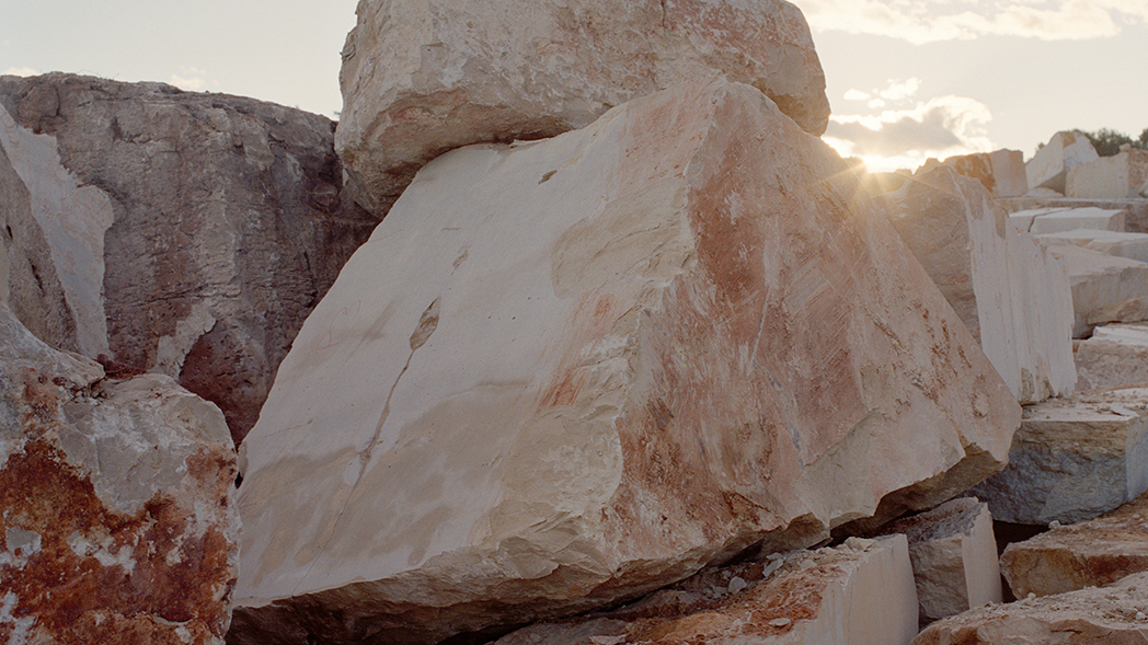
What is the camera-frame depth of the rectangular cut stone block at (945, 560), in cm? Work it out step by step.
Edges: (935, 507), (968, 609)
True size across the line of sight ≈ 24.7 cm
Size in pixels = sqrt((968 - 935)^2 + (609 - 507)^2) = 107 px
Focal length ≈ 1180 px
Depth = focal length * true size / size in pixels = 1180 * 24.7 / 107 = 272.4 cm
